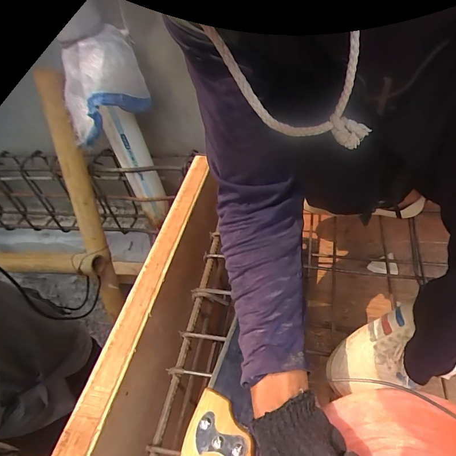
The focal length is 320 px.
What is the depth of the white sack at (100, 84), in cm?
70.1
